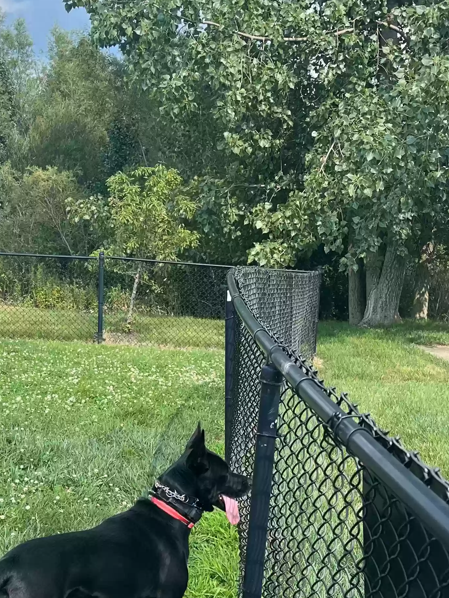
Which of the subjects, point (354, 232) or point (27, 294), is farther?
point (27, 294)

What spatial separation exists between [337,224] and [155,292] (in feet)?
14.8

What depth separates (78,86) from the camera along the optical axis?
96.5 feet

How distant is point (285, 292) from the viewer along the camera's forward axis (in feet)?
27.3

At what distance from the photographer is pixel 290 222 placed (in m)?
14.1

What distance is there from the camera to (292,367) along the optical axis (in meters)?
2.26

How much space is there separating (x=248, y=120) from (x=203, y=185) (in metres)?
1.94

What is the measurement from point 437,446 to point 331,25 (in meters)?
9.99

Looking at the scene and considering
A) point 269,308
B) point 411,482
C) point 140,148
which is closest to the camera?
point 411,482

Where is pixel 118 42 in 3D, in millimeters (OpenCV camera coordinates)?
(-2058, -4802, 15387)

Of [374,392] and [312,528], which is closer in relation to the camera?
[312,528]

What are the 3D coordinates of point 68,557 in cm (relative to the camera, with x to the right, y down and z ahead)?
(-56, 93, 264)

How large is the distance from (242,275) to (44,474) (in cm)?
264

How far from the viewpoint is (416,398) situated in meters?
8.69

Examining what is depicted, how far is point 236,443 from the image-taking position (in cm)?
433

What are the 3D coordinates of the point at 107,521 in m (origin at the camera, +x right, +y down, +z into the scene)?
(-0.47, 0.90, 3.02)

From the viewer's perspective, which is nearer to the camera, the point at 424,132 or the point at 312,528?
the point at 312,528

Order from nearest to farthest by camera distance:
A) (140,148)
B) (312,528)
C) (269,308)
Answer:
(312,528) < (269,308) < (140,148)

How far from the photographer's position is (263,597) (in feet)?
10.0

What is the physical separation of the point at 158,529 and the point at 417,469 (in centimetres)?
170

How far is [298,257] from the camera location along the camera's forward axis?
19243 mm

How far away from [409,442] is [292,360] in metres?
4.76

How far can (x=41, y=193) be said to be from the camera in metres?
25.4
